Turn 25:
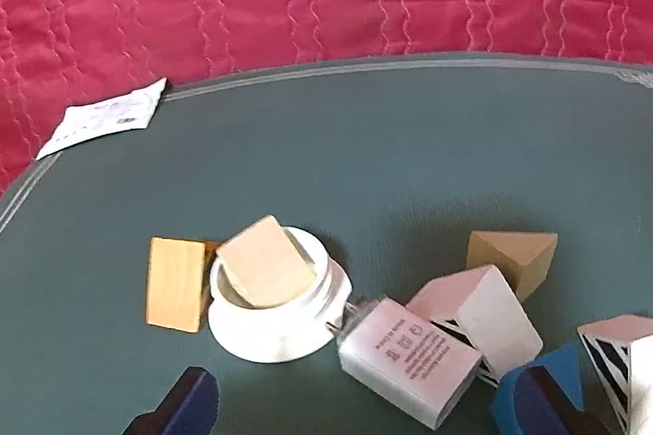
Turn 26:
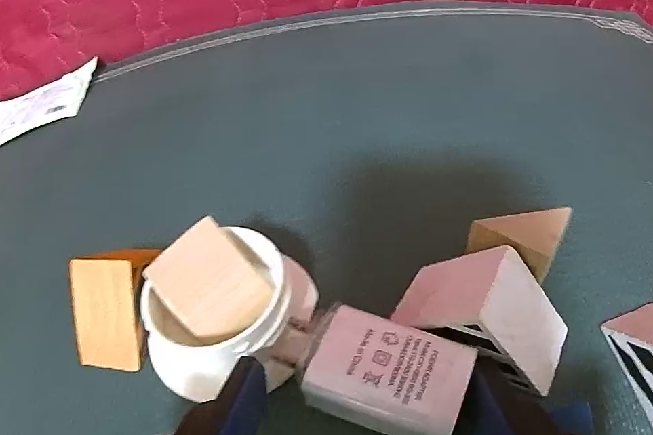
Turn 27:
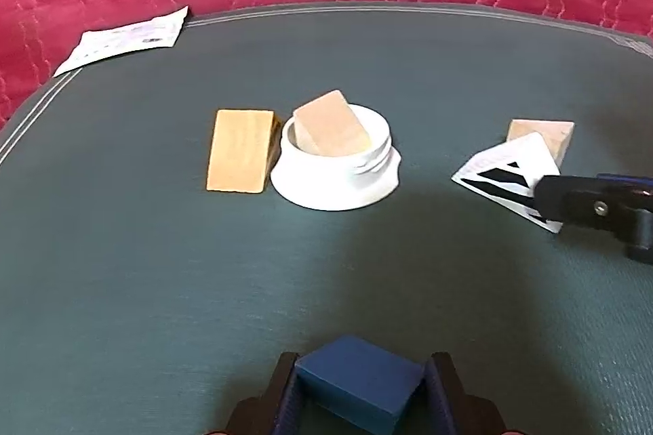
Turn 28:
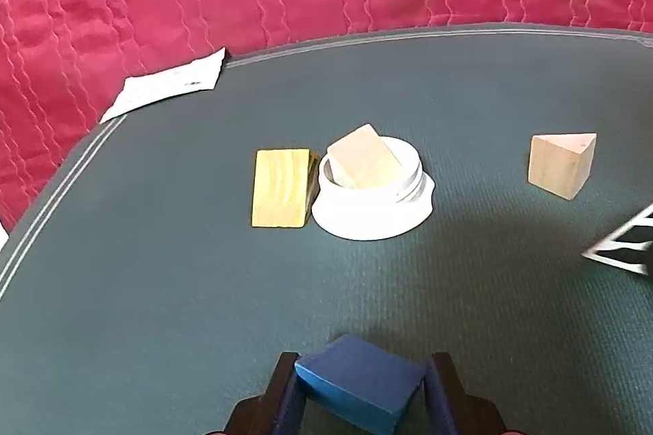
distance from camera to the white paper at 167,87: 0.407 meters
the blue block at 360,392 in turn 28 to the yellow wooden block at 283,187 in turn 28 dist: 0.136 meters
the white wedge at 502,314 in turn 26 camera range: 0.113 meters
